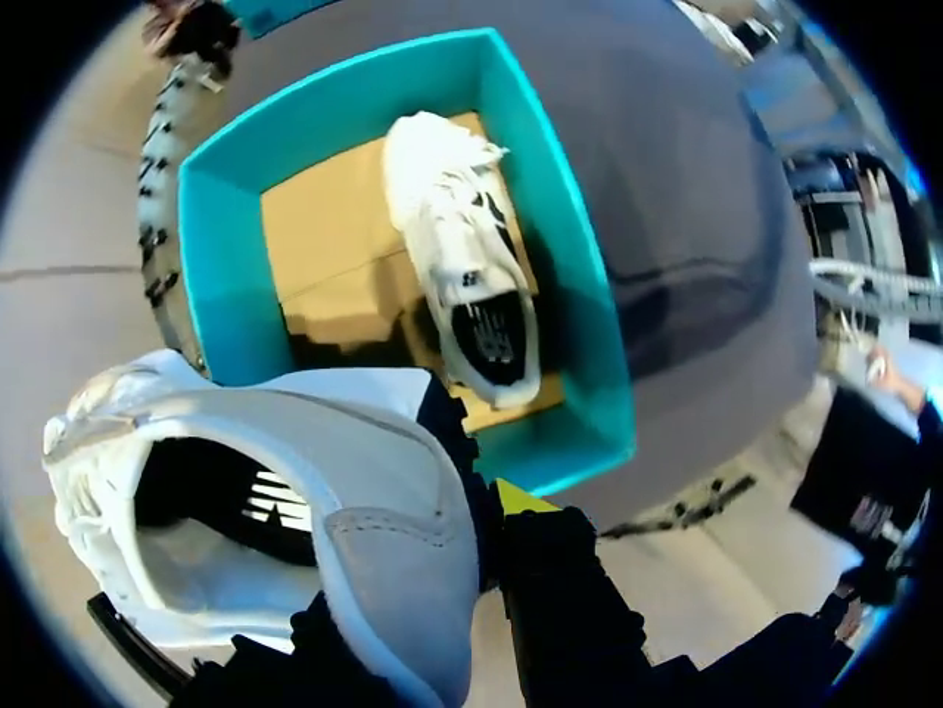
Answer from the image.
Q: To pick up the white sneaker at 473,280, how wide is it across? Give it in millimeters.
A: Around 72 millimeters.
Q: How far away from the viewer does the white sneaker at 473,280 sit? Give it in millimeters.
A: Around 210 millimeters.
